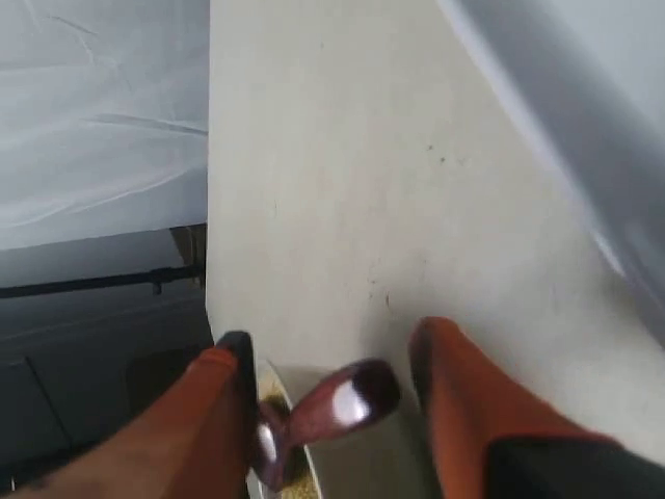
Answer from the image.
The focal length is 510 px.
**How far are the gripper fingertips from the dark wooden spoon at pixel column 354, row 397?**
7 mm

